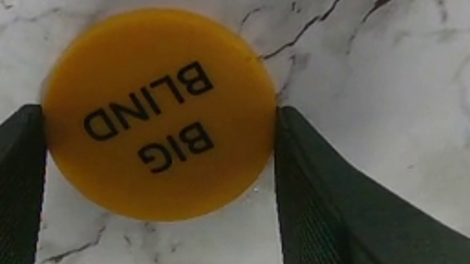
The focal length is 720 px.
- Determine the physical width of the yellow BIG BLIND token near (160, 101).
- About 5 cm
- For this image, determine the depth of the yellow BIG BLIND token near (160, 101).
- About 14 cm
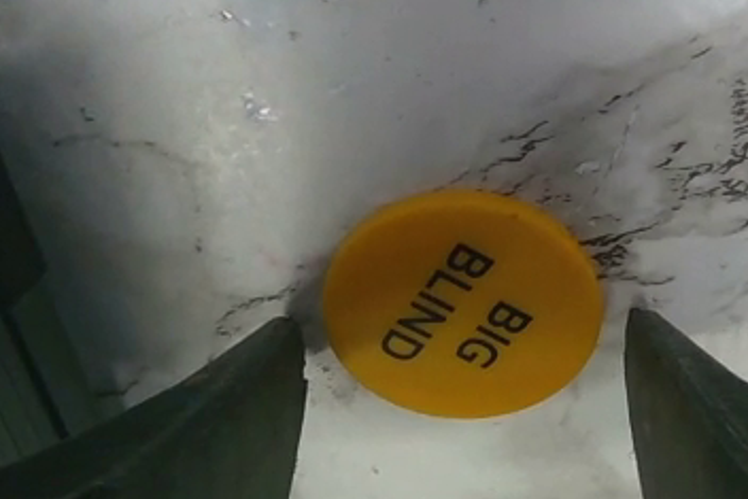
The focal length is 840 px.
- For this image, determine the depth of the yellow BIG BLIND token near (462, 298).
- About 14 cm
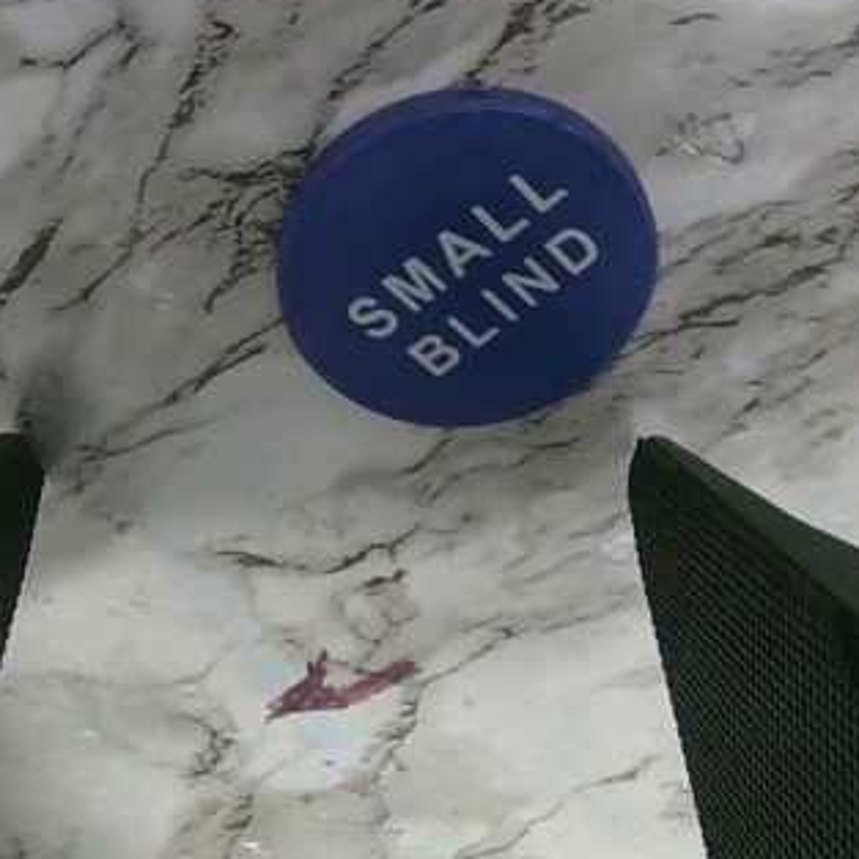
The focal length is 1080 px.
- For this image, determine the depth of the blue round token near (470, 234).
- About 13 cm
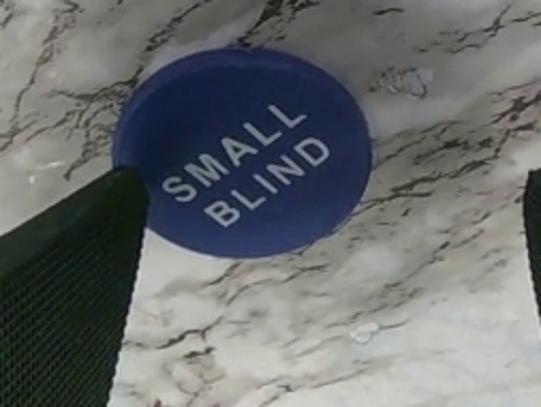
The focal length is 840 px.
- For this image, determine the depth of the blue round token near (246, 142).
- About 15 cm
